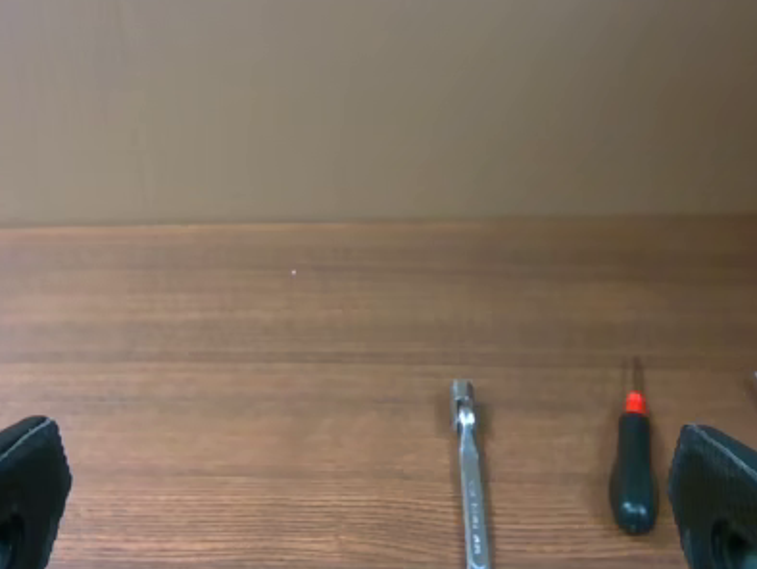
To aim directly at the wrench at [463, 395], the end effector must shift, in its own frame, down.
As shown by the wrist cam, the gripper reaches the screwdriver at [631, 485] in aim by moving down.
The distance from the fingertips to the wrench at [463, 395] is 11.4 inches.
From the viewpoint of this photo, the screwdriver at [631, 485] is 12.0 inches away.
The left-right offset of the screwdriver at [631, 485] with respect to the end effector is 5.1 inches right.
